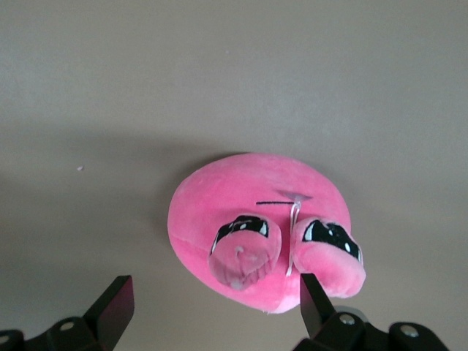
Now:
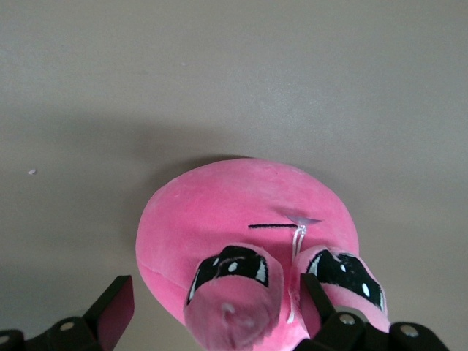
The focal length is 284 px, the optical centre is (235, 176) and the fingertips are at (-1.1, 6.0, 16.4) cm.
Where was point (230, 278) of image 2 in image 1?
[240, 232]
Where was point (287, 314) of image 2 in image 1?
[286, 269]
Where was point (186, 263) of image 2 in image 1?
[209, 231]
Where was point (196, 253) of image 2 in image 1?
[216, 223]
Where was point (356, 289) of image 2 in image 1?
[340, 246]
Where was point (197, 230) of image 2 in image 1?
[217, 207]
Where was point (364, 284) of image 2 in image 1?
[346, 244]
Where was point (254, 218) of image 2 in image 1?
[261, 197]
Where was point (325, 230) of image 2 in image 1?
[318, 207]
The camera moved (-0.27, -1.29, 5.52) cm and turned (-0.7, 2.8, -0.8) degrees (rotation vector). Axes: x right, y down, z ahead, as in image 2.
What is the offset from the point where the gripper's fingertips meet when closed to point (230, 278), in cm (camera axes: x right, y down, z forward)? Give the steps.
Same point in image 1: (240, 232)
Lens distortion: small
Without the rotation = (240, 232) rotated by (0.7, -2.8, 0.8) degrees = (225, 228)
Disparity in y = 228 - 278 = -50 px
Pixels from centre = 228 - 176 = 52 px
Depth = (focal length · move down - pixels from centre · move ahead) / disparity = (284 · (-1.29) - 52 · 5.52) / (-50) = (-366.36 - 287.04) / (-50) = -653.4 / (-50) = 13.1 cm
Right of the camera = (x - centre x) · depth / focal length = (230 - 235) · 13.1 / 284 = -0.2 cm
Down from the camera = (y - centre y) · depth / focal length = (278 - 176) · 13.1 / 284 = 4.7 cm
From the fingertips = (right, down, depth) - fingertips = (-0.2, 4.7, 13.1) - (-1.1, 6.0, 16.4) = (0.9, -1.3, -3.3) cm
Between the fingers? maybe
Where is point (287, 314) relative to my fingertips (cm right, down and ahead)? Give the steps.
Same point in image 1: (286, 269)
Lens distortion: small
Without the rotation = (286, 269) rotated by (0.7, -2.8, 0.8) degrees = (270, 265)
Disparity in y = 265 - 314 = -49 px
Pixels from centre = 265 - 176 = 89 px
Depth = (focal length · move down - pixels from centre · move ahead) / disparity = (284 · (-1.29) - 89 · 5.52) / (-49) = (-366.36 - 491.28) / (-49) = -857.64 / (-49) = 17.5 cm
Right of the camera = (x - centre x) · depth / focal length = (287 - 235) · 17.5 / 284 = 3.2 cm
Down from the camera = (y - centre y) · depth / focal length = (314 - 176) · 17.5 / 284 = 8.5 cm
From the fingertips = (right, down, depth) - fingertips = (3.2, 8.5, 17.5) - (-1.1, 6.0, 16.4) = (4.3, 2.5, 1.1) cm
Between the fingers? no
